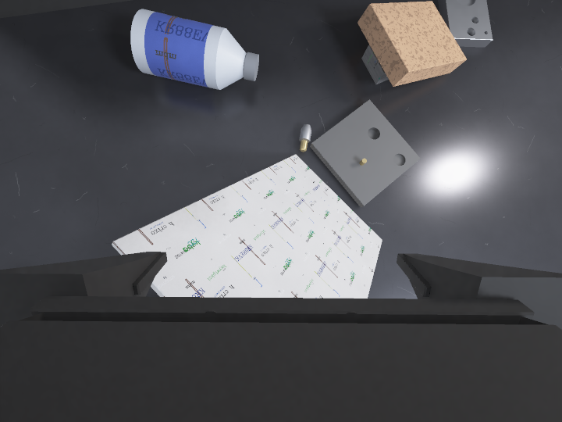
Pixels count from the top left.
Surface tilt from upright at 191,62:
39 deg
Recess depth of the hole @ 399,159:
4 mm
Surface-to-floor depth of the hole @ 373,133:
7 mm
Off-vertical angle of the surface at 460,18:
90 deg
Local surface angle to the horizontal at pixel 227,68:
61 deg
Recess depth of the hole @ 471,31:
8 mm
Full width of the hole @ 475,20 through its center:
11 mm
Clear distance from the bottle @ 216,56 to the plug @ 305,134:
81 mm
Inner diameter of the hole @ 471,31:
13 mm
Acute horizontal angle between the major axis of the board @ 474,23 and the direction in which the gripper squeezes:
88 deg
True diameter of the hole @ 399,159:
16 mm
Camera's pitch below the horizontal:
80 deg
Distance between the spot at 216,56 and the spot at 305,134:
134 mm
